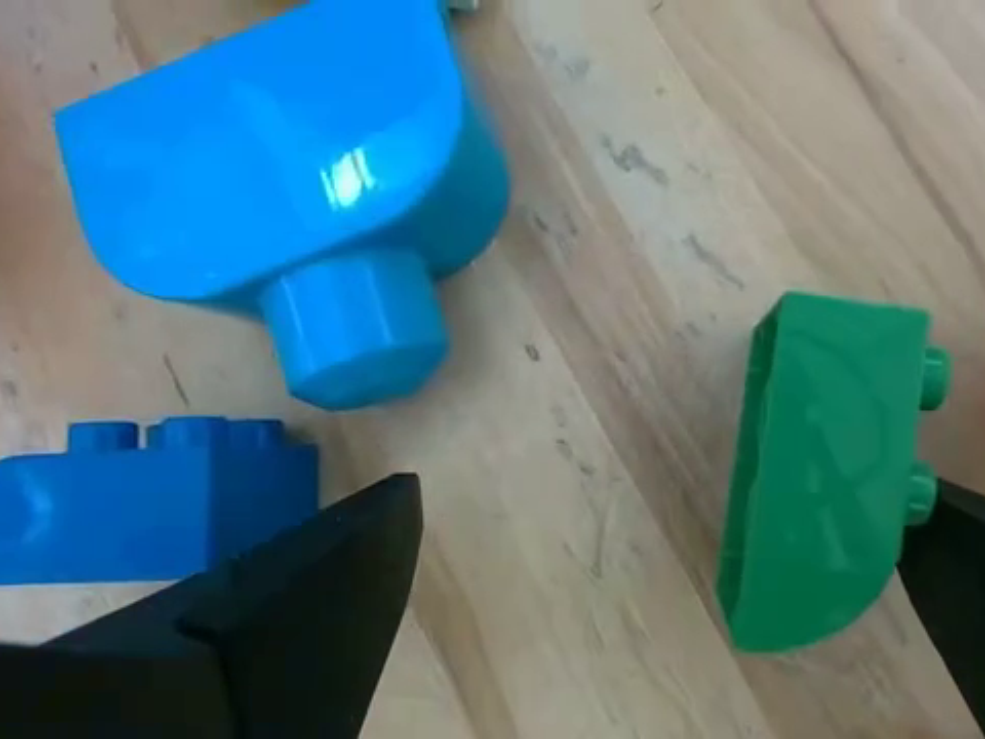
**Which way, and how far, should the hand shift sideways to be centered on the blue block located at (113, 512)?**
7.9 centimeters to the left or so.

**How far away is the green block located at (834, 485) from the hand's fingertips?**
The gap is 3.5 centimeters.

